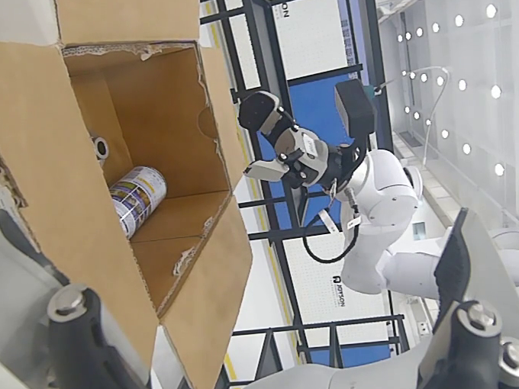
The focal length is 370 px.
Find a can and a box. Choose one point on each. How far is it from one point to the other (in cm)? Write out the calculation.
Can: pixel (137, 195), depth ≈ 47.3 cm
Box: pixel (127, 75), depth ≈ 52.6 cm
Gap in the image plane ≈ 17.9 cm
Depth gap = 52.6 - 47.3 = 5.3 cm
Straight-line distance = √(gap in the image plane² + depth gap²) = √(17.9² + 5.3²) = 18.7 cm
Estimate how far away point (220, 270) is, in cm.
46.7
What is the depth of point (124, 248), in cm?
26.7
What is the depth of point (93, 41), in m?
0.27
